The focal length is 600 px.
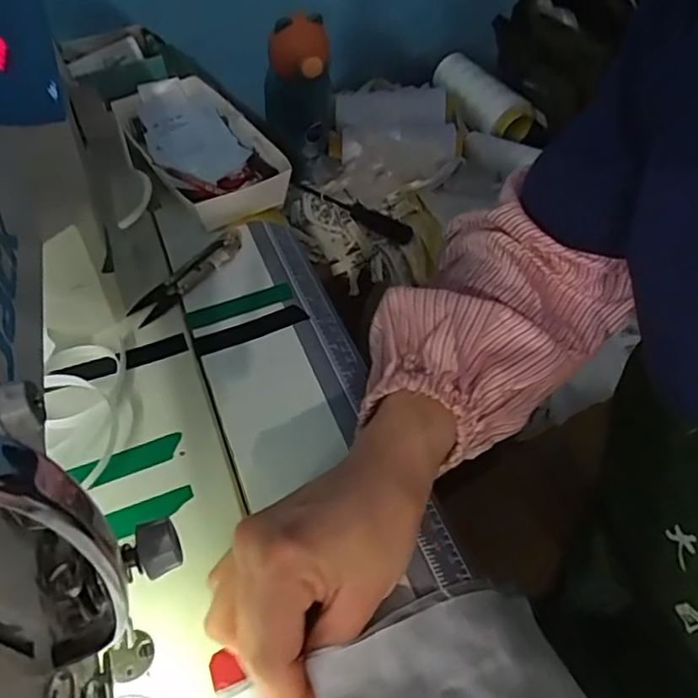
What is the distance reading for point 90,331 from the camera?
41.9cm

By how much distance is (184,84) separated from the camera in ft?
1.925

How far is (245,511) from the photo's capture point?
0.344 m

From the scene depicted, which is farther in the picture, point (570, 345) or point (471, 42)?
point (471, 42)

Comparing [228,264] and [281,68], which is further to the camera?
[281,68]

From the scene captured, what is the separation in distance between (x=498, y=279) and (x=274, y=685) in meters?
0.246

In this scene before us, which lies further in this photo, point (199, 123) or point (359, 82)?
point (359, 82)

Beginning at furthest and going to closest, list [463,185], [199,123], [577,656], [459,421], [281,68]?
[463,185]
[281,68]
[199,123]
[577,656]
[459,421]

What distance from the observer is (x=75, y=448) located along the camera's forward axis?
359mm

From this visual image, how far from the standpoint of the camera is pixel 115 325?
0.425 m

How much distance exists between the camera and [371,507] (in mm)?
262

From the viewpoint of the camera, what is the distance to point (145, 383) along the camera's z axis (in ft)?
1.285

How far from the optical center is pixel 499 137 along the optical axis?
82.8cm

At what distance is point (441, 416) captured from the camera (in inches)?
11.79

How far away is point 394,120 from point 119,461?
651 millimetres

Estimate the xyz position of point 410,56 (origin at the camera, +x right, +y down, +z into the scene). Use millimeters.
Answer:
(100, -471, 958)

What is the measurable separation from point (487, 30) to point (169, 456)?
0.961 meters

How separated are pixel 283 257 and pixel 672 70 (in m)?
0.290

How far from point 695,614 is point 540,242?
24.8 centimetres

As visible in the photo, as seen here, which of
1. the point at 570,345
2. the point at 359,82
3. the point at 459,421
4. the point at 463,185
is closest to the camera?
the point at 459,421

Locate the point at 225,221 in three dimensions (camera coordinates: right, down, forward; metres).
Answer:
(-0.102, -0.106, 0.493)

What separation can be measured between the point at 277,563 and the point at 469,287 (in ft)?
0.666

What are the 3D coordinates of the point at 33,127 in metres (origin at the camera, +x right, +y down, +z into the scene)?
(-0.137, -0.096, 0.258)
